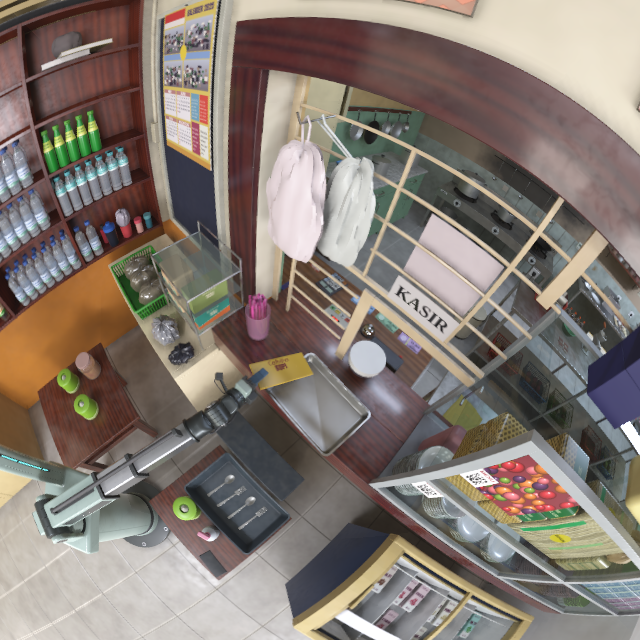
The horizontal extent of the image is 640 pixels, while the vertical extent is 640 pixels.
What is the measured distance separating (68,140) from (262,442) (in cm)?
171.9

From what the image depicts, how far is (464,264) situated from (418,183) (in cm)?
326.4

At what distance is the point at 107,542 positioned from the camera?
3.456ft

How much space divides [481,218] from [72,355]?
4.593m

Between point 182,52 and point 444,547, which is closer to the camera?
point 182,52

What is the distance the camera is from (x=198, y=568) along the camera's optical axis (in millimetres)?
1149

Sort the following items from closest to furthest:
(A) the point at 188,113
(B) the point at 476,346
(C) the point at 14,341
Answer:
(A) the point at 188,113, (C) the point at 14,341, (B) the point at 476,346

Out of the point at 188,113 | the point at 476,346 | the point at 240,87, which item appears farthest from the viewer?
the point at 476,346

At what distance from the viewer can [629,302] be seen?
2210 mm

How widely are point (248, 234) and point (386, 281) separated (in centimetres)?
222.1

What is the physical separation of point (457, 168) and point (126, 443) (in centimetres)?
496.7

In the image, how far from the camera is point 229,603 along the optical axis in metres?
1.038

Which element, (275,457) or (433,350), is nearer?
(433,350)

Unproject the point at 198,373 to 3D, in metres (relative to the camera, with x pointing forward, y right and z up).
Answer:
(1.232, -0.581, -0.256)

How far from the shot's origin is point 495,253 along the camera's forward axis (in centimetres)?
49.7

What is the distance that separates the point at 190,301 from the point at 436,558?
229.5 cm

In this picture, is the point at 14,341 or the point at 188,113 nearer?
the point at 188,113

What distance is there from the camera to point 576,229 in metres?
2.498

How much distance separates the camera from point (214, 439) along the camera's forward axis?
5.590ft

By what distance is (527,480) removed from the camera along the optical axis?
33.6 cm

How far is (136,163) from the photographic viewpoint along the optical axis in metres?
1.208

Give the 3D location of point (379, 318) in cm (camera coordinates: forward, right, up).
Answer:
(160.9, 34.9, 0.9)

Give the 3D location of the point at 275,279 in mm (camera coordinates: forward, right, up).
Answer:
(1179, -191, 174)
